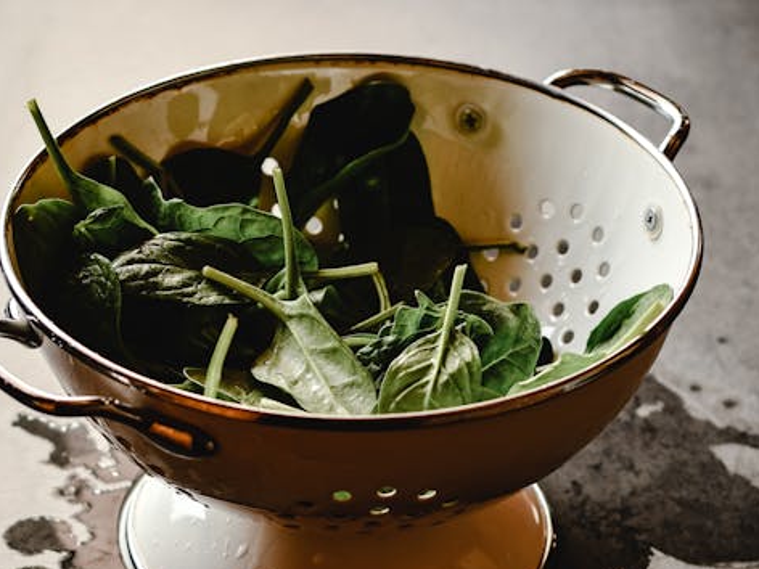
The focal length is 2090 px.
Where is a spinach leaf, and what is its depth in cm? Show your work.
Pixel: (303, 344)
Endpoints: (274, 174), (338, 412)
Size in the image = sqrt((338 - 274)^2 + (412 - 174)^2) = 246 px
Actual size ≈ 8.1 cm
Depth = focal length * actual size / size in the image = 2090 * 8.1 / 246 = 68.8 cm
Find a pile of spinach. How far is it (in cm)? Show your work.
Pixel: (283, 282)
Endpoints: (13, 219), (635, 335)
Size in the image = sqrt((635 - 13)^2 + (335 - 219)^2) = 633 px
Actual size ≈ 21.9 cm
Depth = focal length * actual size / size in the image = 2090 * 21.9 / 633 = 72.3 cm
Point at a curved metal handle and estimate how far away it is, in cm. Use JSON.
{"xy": [74, 405], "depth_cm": 64.4}
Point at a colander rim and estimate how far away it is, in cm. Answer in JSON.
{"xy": [369, 418], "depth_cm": 61.3}
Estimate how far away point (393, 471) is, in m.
0.635
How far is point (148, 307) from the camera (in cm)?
72.4
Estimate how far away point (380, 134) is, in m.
0.786
